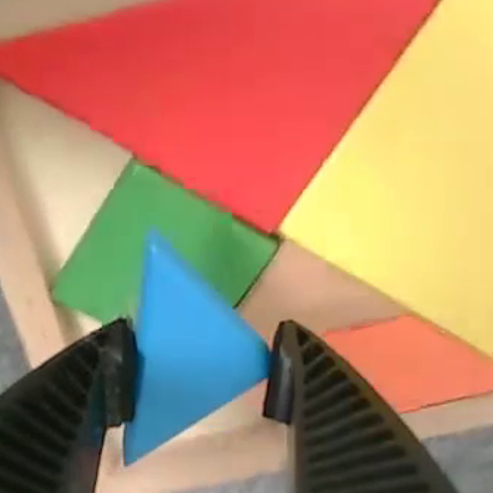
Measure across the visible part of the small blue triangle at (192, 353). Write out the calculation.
Actual span ≈ 2.3 cm
Edges: (139, 348), (268, 362)
Span in pixels = √((268 − 139)² + (362 − 348)²) = 130 px
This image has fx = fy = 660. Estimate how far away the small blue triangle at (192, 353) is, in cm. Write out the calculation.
Depth = focal length × actual span / span in pixels = 660 × 2.3 / 130 = 11.7 cm
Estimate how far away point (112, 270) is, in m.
0.14
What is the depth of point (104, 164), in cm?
13.6
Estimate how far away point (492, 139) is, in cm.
13.2
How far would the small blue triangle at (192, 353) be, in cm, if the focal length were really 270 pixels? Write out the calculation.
Depth = focal length × actual span / span in pixels = 270 × 2.3 / 130 = 4.8 cm
